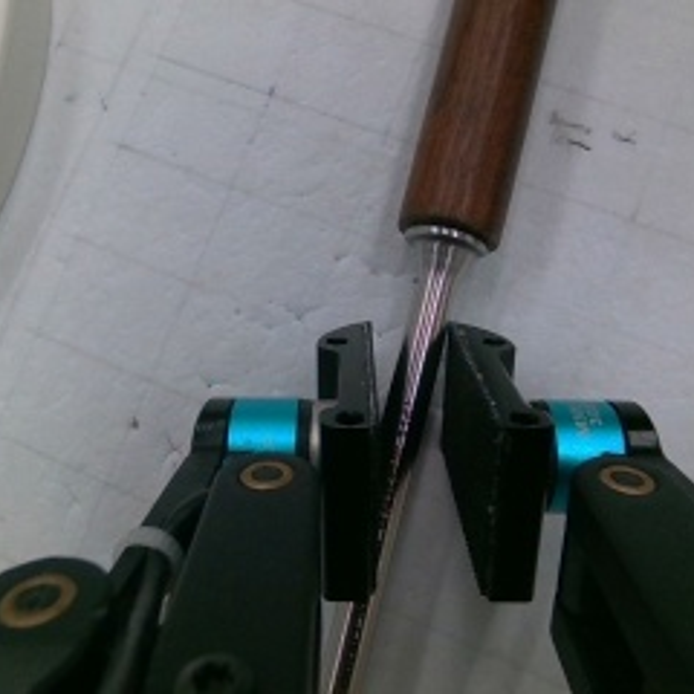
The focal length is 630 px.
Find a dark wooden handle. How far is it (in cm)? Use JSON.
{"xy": [467, 157], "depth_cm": 10.3}
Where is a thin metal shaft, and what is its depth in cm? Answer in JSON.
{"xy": [449, 247], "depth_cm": 10.6}
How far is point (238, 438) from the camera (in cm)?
7.4
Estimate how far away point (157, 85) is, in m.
0.12
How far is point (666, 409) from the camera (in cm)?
10.7
